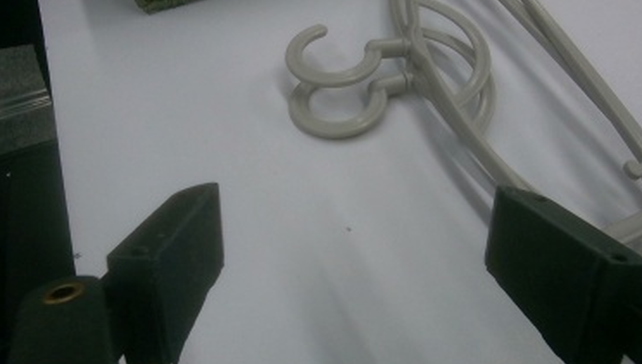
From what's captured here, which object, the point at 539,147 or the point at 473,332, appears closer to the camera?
the point at 473,332

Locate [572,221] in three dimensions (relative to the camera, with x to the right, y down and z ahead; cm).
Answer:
(5.2, 0.8, 7.8)

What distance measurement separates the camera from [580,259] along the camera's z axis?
70 millimetres

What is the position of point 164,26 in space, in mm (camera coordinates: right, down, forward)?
(-130, -130, 311)

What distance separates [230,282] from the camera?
18.5 centimetres

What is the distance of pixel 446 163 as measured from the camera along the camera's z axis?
22.8cm

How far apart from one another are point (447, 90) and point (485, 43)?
0.195 feet

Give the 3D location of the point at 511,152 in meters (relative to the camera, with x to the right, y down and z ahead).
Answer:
(0.119, -0.018, 0.233)

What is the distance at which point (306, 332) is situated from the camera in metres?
0.171

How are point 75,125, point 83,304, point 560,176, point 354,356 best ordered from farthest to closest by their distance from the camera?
point 75,125 > point 560,176 > point 354,356 > point 83,304

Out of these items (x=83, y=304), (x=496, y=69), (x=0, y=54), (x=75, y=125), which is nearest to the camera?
(x=83, y=304)

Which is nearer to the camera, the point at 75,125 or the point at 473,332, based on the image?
the point at 473,332

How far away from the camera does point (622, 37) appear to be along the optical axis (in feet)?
1.006

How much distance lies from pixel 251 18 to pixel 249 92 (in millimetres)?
95

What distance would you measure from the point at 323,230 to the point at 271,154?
0.202 ft

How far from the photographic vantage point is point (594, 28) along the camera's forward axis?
0.314m

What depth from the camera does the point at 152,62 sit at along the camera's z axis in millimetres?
284

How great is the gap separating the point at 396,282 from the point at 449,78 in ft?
0.542

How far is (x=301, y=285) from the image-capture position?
0.604 feet

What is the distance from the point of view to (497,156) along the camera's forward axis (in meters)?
0.210

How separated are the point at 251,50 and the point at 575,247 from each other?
27.1 cm

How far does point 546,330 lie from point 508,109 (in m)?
0.211

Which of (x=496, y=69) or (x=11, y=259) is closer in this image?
(x=11, y=259)
